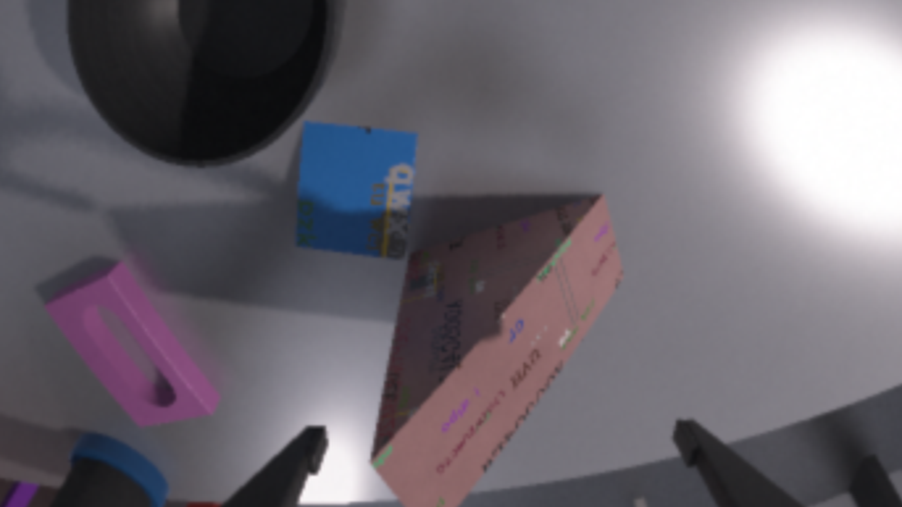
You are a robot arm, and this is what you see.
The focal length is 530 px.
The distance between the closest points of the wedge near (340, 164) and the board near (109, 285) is 11 cm.
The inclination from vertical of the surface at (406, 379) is 0 deg.
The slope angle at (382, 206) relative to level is 14 deg.
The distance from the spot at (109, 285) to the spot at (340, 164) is 15 cm.
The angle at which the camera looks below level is 60 deg.
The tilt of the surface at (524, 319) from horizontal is 52 deg.
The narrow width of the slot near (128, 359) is 4 cm.
